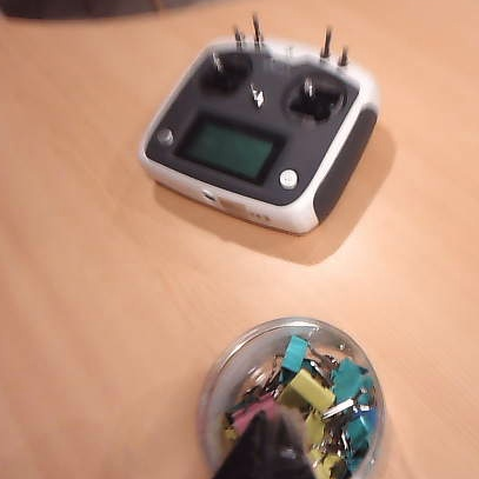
> Gripper tips nearest to the coloured clips located at 323,386 or the white-and-black remote controller located at 265,134?
The coloured clips
> Along the line the hand is pointing, how far ahead of the fingertips does the jar located at 293,406 lie? No need to be exact.
Approximately 0.14 m
